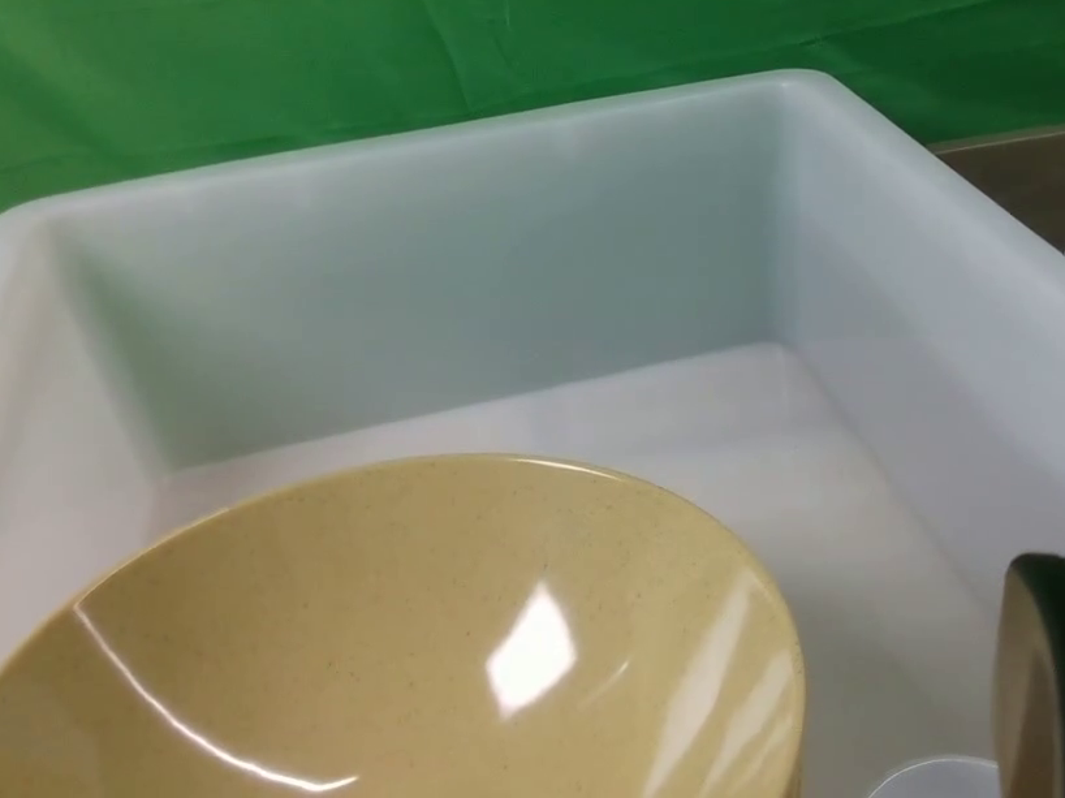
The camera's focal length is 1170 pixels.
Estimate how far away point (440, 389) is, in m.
0.626
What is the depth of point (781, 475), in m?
0.563
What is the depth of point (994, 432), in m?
0.443
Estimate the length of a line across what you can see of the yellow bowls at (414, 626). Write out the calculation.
Physical size ≈ 22.0 cm
Endpoints: (42, 626), (793, 626)
Size in pixels = 793 - 42 = 751 px
